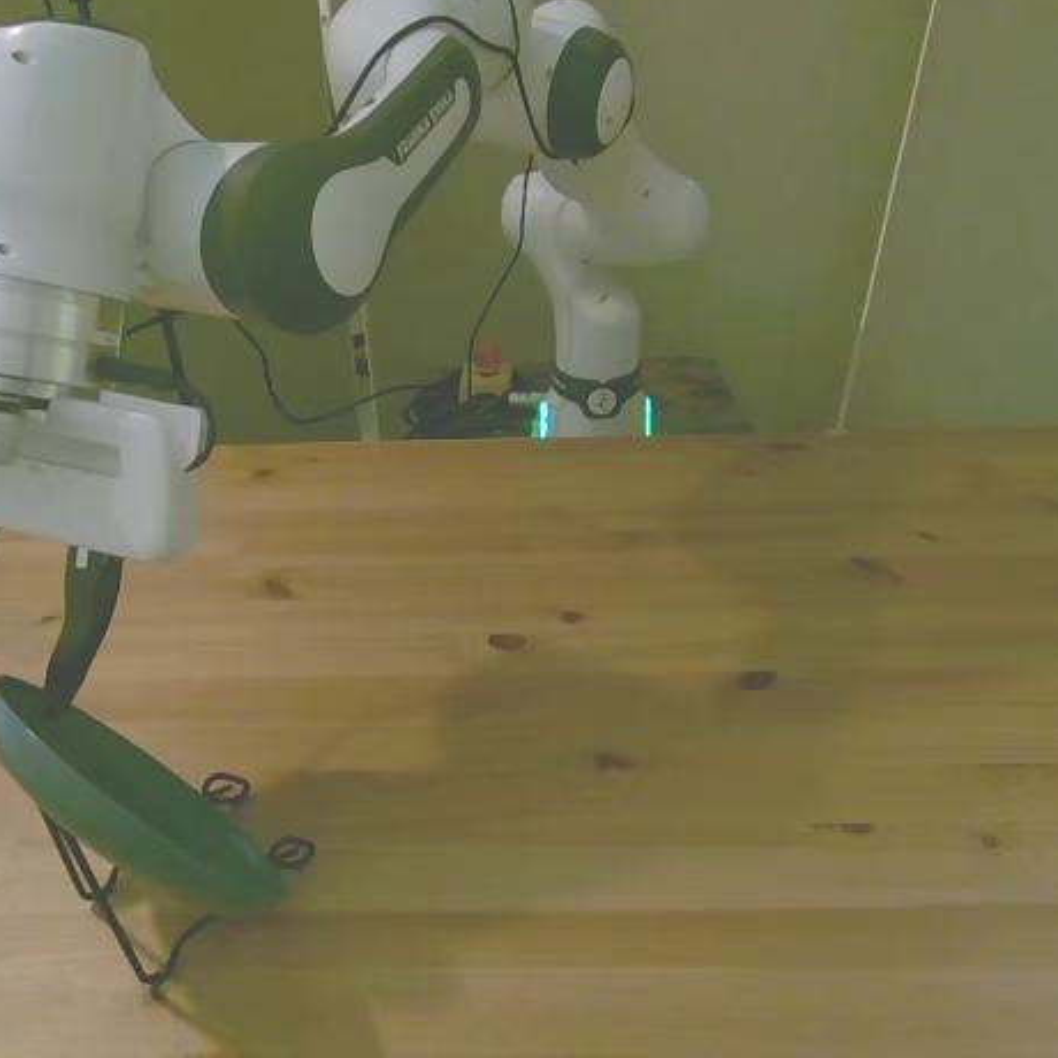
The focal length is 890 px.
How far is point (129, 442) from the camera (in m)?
0.433
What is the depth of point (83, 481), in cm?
44.1
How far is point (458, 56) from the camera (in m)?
0.558
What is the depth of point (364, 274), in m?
0.473
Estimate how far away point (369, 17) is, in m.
0.579
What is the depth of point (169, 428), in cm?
43.4
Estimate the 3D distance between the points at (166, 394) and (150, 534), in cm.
7.0
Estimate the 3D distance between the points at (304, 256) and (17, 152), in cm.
13.5
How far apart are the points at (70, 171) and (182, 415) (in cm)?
12.2
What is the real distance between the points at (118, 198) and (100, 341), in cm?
7.0
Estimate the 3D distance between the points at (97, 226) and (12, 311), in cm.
5.8
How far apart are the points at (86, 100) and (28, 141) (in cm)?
3.3
